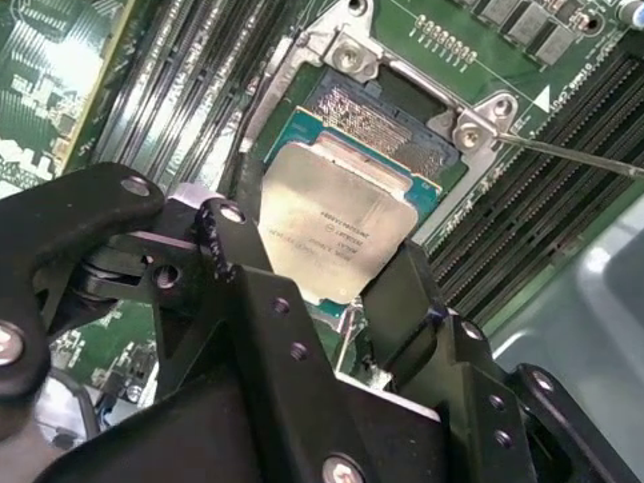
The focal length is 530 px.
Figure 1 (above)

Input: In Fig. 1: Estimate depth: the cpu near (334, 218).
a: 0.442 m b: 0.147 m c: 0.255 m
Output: b: 0.147 m
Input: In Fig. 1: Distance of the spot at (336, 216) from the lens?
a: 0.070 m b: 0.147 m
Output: b: 0.147 m
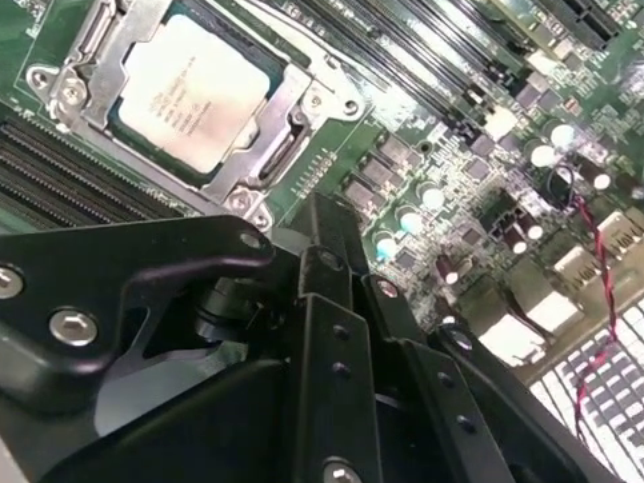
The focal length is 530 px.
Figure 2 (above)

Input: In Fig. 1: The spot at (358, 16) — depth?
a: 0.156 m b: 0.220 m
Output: a: 0.156 m
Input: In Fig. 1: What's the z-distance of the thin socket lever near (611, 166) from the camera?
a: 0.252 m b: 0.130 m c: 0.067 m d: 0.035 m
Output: b: 0.130 m
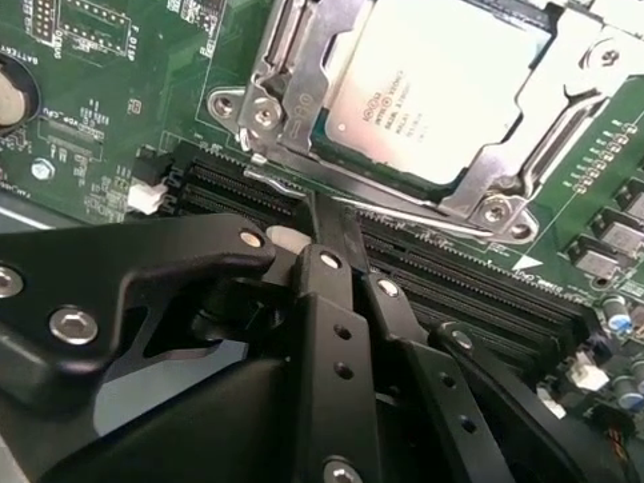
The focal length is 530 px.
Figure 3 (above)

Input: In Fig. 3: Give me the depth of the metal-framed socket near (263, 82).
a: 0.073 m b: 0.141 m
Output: b: 0.141 m
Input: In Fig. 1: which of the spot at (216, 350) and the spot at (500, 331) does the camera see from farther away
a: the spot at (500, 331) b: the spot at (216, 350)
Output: a: the spot at (500, 331)
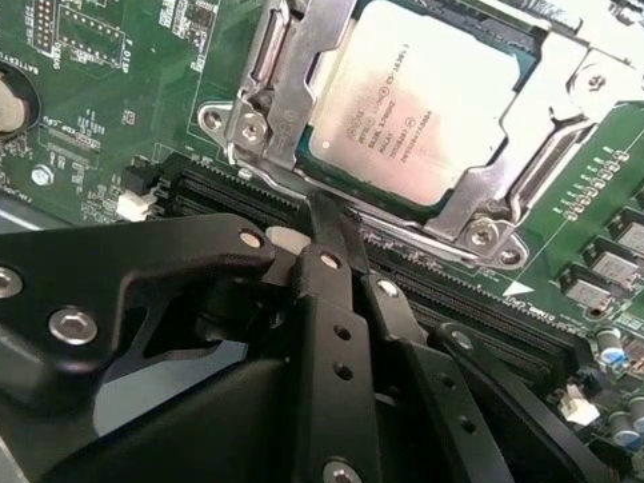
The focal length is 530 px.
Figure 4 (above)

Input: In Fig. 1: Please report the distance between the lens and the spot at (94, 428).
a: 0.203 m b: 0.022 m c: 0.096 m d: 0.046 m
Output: a: 0.203 m
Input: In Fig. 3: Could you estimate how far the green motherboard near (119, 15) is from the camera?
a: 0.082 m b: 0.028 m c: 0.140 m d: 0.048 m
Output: c: 0.140 m
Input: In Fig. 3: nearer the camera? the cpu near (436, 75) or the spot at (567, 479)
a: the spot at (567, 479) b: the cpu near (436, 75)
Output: a: the spot at (567, 479)
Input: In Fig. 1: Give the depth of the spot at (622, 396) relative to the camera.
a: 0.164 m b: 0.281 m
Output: a: 0.164 m
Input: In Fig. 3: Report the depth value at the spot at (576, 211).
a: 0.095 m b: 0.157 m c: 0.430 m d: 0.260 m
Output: b: 0.157 m
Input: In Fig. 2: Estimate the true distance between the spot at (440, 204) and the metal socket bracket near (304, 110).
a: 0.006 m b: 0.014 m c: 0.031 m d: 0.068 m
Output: d: 0.068 m
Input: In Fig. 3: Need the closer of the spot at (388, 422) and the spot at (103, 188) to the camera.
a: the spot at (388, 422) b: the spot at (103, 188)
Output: a: the spot at (388, 422)
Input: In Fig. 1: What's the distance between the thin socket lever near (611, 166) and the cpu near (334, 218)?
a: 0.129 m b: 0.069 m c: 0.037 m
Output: b: 0.069 m
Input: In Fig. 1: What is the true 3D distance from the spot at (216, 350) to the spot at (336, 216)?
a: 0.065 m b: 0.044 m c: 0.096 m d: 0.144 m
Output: a: 0.065 m
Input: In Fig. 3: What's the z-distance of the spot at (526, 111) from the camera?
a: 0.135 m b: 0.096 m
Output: a: 0.135 m
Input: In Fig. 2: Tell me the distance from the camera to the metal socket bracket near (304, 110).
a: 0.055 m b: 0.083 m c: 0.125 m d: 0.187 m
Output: d: 0.187 m
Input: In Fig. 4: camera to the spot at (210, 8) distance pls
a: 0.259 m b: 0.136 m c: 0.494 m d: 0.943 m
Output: b: 0.136 m
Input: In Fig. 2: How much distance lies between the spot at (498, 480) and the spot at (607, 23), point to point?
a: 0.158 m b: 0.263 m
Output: a: 0.158 m
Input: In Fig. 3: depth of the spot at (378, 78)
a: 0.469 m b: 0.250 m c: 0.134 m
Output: c: 0.134 m
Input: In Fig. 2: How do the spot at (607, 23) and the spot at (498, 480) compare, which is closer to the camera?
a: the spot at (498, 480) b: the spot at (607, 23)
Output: a: the spot at (498, 480)
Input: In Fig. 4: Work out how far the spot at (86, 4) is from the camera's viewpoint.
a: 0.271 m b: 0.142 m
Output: b: 0.142 m
